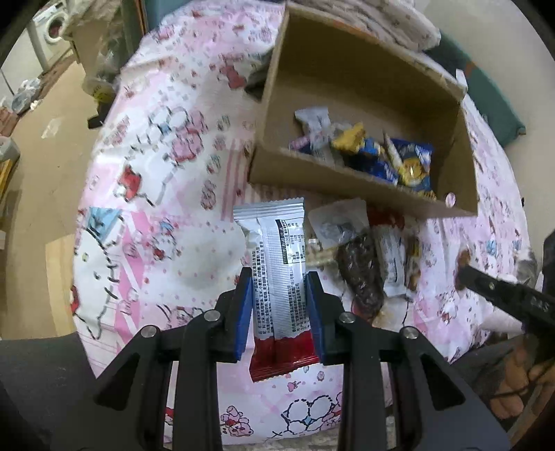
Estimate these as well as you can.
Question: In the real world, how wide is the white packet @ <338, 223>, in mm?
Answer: 42 mm

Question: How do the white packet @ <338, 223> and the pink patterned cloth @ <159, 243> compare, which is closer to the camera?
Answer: the pink patterned cloth

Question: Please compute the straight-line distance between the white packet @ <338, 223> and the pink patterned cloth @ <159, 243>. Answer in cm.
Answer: 17.5 cm

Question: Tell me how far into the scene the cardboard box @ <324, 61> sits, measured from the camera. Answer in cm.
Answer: 21.4 cm

